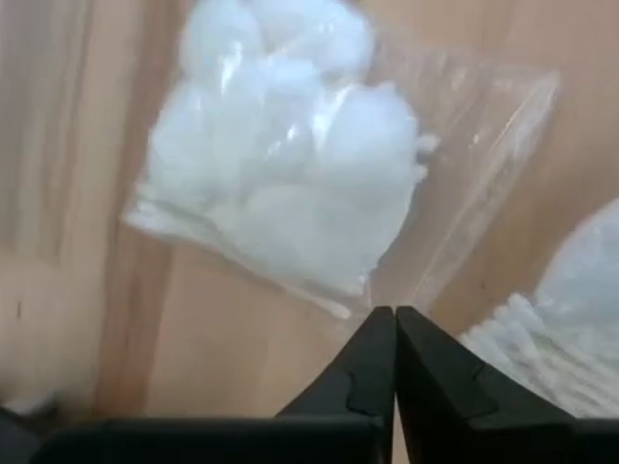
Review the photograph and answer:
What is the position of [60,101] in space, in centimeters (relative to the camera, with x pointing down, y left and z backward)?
(-4.7, 8.9, -17.1)

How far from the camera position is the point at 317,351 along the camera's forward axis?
5.93 inches

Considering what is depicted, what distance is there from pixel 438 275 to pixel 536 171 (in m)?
0.041

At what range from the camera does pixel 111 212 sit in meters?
0.171

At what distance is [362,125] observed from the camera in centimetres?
12.6

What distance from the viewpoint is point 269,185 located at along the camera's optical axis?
14.1 centimetres

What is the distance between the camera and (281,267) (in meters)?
0.148

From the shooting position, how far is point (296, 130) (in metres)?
0.133

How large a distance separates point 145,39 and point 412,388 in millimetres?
141

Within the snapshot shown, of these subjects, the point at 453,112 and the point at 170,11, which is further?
the point at 170,11

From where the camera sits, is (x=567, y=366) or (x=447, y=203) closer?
(x=567, y=366)

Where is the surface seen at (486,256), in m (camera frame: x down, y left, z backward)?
(0.007, -0.053, -0.128)

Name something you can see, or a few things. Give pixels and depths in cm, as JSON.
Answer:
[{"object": "puffy white packet", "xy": [288, 169], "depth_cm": 13.7}]

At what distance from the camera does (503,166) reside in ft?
0.403

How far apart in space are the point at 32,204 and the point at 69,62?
5.6 centimetres

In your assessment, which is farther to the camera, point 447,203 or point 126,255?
point 126,255

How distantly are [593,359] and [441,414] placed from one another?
63 mm

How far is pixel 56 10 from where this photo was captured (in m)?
0.166
